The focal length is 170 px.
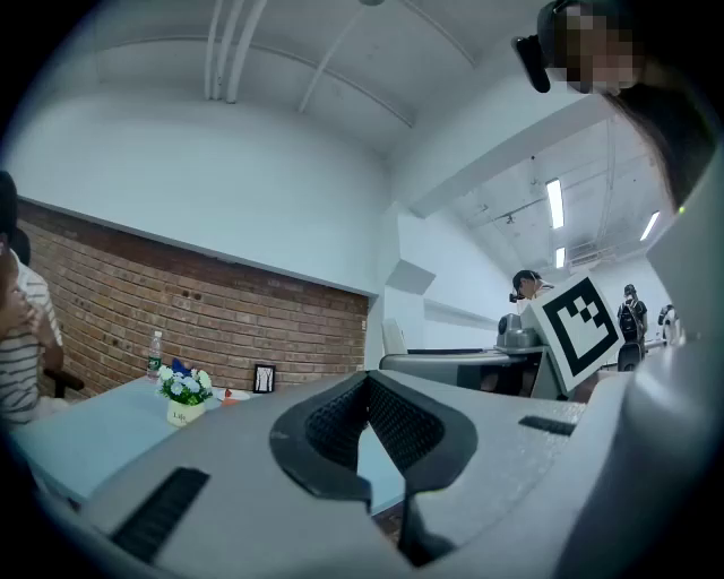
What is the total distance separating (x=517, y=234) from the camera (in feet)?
8.392

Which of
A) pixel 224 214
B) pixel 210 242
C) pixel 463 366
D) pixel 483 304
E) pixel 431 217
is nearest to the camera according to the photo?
pixel 463 366

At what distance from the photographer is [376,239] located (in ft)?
4.329

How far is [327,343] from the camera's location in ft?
3.432

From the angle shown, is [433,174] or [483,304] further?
[483,304]

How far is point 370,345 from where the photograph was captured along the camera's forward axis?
1.146 meters

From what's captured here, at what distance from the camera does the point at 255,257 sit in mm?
796

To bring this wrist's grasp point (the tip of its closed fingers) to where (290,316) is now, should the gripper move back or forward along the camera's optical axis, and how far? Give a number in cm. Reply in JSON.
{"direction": "forward", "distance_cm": 84.9}

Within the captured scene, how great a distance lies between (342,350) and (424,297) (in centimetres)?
82.4

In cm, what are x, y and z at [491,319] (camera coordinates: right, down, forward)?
(203.1, 48.5, 232.8)

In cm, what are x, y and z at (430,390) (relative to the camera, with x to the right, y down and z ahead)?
(3.2, 4.9, 7.3)

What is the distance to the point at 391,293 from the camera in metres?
1.187

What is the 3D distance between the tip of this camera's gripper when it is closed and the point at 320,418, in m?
0.055

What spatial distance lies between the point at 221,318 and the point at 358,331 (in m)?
0.852

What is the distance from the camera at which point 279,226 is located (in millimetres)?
910

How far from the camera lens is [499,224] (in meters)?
2.437

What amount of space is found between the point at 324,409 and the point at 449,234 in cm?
252.1

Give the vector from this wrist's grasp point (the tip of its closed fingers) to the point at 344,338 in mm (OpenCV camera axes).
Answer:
(-136, 282, 1009)

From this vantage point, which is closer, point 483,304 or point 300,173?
point 300,173

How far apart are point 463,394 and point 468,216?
3.136m

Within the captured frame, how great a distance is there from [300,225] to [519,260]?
4775 mm

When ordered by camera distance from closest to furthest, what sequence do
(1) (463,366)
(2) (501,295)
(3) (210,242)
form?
(1) (463,366) < (3) (210,242) < (2) (501,295)

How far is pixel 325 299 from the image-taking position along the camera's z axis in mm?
1109

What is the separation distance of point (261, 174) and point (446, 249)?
2005 mm

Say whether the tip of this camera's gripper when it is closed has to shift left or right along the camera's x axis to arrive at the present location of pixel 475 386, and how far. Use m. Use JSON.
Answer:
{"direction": "right", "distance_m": 0.067}

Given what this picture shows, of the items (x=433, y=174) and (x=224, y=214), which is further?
(x=433, y=174)

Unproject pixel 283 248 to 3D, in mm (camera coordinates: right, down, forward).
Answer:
(-449, -229, 896)
